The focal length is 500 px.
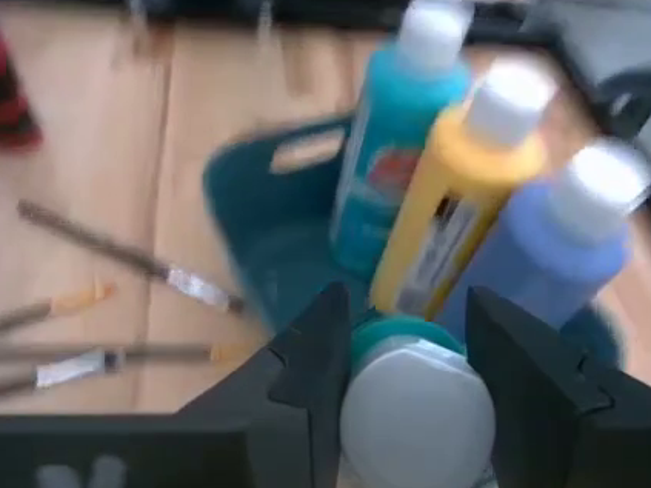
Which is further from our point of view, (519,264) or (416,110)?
(416,110)

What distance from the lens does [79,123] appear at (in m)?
0.374

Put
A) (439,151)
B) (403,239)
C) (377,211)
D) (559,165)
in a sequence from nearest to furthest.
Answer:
(439,151) → (403,239) → (377,211) → (559,165)

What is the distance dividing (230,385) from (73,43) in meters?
0.450

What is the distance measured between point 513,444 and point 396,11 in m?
0.512

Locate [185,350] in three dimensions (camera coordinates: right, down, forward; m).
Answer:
(-0.076, 0.058, 0.280)

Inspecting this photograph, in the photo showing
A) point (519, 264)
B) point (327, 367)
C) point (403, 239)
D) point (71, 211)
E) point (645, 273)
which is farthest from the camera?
point (645, 273)

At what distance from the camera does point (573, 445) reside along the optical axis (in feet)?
0.190

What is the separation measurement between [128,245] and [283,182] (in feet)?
0.343

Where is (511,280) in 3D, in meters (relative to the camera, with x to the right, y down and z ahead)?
(0.070, 0.014, 0.180)

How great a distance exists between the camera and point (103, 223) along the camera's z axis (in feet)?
1.066

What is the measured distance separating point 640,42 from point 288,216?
9.698 ft

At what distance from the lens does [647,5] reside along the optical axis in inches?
110.65

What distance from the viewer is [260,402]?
0.200ft

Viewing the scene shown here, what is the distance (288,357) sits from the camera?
0.072 meters

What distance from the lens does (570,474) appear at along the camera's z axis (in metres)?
0.059

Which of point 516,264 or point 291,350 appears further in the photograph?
point 516,264

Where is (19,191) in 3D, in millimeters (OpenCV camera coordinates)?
(-192, -33, 331)

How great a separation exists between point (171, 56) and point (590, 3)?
3033 millimetres

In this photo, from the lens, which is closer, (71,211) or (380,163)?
(380,163)

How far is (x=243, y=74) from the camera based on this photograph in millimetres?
434

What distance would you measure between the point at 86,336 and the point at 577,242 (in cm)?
24.9

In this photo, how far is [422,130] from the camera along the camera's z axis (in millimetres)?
227
